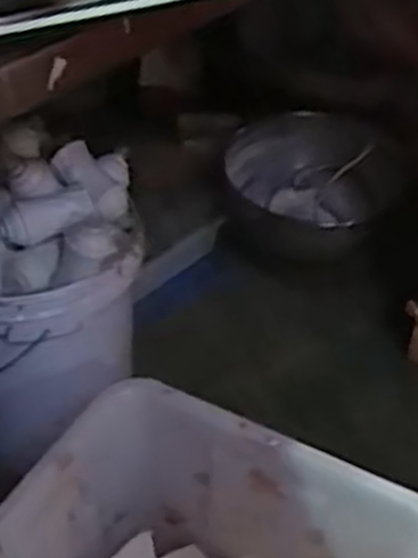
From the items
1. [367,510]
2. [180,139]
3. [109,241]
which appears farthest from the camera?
[180,139]

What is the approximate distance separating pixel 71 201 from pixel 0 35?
39.4cm

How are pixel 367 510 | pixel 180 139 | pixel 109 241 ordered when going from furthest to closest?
pixel 180 139 → pixel 109 241 → pixel 367 510

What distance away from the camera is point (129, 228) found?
107.7 cm

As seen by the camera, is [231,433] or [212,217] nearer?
[231,433]

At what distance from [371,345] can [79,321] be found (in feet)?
2.066

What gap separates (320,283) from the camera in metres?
1.499

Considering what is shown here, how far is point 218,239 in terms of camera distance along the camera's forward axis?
1522 mm

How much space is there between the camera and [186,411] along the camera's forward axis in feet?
3.273

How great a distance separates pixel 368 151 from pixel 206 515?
0.847 m

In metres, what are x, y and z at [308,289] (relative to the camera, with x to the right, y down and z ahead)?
(0.177, 0.020, 1.505)

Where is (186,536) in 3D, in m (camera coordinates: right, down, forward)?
(-0.031, 0.345, 1.102)

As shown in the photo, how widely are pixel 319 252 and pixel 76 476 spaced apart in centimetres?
70.7

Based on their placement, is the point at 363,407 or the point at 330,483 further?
the point at 363,407

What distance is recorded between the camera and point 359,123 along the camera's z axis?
64.06 inches

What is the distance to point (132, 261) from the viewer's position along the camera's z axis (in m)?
1.069

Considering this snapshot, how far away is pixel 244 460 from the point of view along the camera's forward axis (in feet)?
3.233

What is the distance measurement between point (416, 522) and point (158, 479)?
338 millimetres

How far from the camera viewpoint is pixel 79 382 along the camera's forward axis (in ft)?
3.591

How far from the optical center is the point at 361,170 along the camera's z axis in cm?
174.0

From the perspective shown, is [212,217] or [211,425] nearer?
[211,425]

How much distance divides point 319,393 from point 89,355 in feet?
1.764

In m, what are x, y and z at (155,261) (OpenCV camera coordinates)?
(-0.094, -0.028, 1.506)
